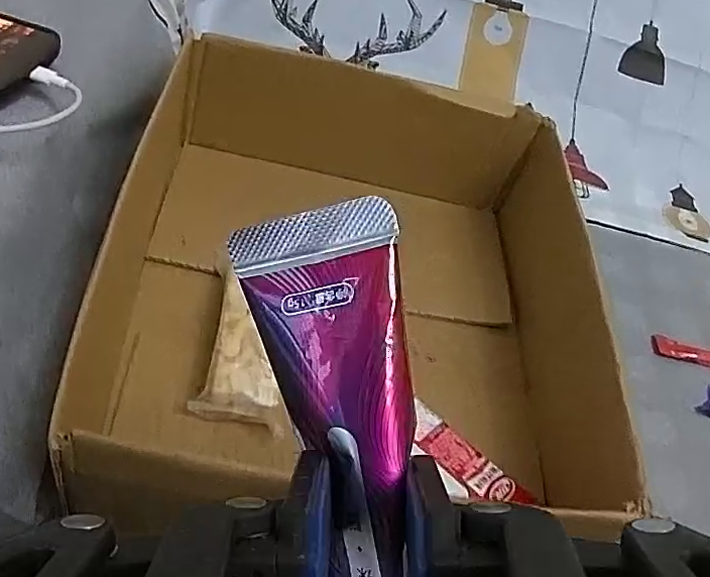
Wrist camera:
> Tell me the distance from the camera to the point at (394,181). In cm, please. No need to be exact.
61 centimetres
> Estimate the camera's range to the red wrapper @ (465,462). In cm, please. No need to be exact.
43 centimetres
> I need the actual distance from the point at (394,181) to the pale cracker pack @ (239,367), not the on-screen one. In cm, please. No need to be exact.
25 centimetres
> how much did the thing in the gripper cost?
can't tell from the photo
> Please determine whether the purple snack pouch @ (337,337) is closer to the camera than the open cardboard box @ (469,363).
yes
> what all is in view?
A gripper holding a shiny purple-pink packet, an open cardboard box with a pale yellowish pack and a red and white packet in it, part of a dark device with a white cable, a small red item off to the right, and printed antlers and lamps in the background.
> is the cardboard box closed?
No, its top is open.
